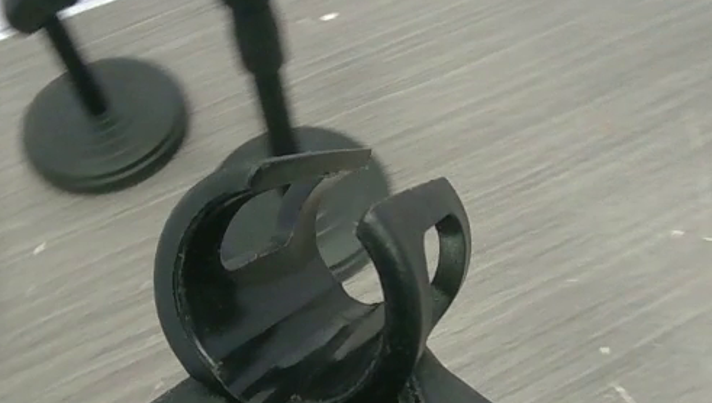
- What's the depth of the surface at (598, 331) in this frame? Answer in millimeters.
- Roughly 321 millimeters from the viewpoint.
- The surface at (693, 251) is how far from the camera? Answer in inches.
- 13.6 inches or so.
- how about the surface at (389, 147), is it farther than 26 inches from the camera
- No
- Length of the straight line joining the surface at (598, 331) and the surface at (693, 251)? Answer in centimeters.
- I'd say 7.5 centimeters.
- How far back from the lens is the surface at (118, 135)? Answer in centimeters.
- About 39.7 centimeters.
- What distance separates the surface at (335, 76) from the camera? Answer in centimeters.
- The depth is 43.9 centimeters.
